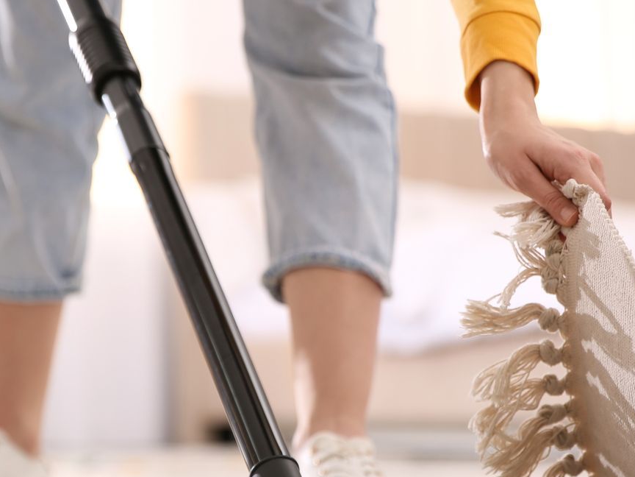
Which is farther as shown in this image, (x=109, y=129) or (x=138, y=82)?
(x=109, y=129)

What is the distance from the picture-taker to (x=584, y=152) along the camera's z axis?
0.81 metres

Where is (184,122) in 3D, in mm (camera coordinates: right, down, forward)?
(-395, -342, 4168)

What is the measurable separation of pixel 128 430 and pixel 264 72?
3.00m

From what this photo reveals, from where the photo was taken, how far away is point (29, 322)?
1.28 metres

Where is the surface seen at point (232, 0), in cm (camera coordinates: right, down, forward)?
(-26, -74, 440)

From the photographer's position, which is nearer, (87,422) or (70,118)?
(70,118)

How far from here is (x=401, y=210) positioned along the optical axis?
12.2 feet

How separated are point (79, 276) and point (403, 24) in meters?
3.54

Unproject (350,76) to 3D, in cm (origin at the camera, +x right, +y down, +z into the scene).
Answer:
(3, -13, 115)

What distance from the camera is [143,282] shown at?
4121 millimetres

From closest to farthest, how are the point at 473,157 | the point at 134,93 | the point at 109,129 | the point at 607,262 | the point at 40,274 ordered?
the point at 607,262 < the point at 134,93 < the point at 40,274 < the point at 109,129 < the point at 473,157

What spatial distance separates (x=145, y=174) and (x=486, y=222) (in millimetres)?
2540

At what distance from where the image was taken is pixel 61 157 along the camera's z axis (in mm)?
1294

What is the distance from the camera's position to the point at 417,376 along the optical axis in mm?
2941

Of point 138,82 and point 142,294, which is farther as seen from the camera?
point 142,294

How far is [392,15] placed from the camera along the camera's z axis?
4712 millimetres

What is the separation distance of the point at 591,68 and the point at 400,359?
247 centimetres

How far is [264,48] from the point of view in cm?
117

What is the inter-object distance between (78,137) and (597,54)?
4082 mm

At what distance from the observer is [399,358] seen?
297 cm

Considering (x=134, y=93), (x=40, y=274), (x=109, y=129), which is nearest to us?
(x=134, y=93)

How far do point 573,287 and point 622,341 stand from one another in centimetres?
7
